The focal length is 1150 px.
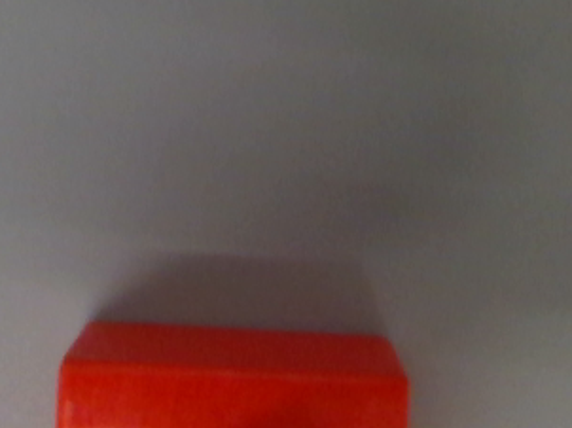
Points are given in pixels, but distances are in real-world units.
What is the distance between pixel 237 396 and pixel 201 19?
51mm

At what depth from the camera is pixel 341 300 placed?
16.4 centimetres

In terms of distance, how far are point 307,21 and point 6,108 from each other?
4.3 centimetres

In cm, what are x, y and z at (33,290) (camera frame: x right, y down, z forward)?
(-3.6, 1.1, 16.3)

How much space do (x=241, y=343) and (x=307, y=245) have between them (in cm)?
1.7

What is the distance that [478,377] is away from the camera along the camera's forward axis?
16.6 cm

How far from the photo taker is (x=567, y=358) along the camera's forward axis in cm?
16.6

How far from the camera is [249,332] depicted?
0.535 ft

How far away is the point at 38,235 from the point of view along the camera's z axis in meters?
0.161

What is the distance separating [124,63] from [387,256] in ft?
0.149

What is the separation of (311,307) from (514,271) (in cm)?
2.9

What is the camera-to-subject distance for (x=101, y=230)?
0.161m

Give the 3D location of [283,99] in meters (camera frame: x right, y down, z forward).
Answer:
(0.000, -0.016, 0.159)

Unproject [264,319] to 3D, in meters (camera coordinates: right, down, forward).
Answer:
(-0.003, 0.015, 0.164)

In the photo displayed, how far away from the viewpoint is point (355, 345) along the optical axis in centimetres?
16.0

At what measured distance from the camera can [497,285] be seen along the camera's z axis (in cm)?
16.4

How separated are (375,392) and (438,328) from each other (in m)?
0.022

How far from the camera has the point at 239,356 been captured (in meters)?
0.151
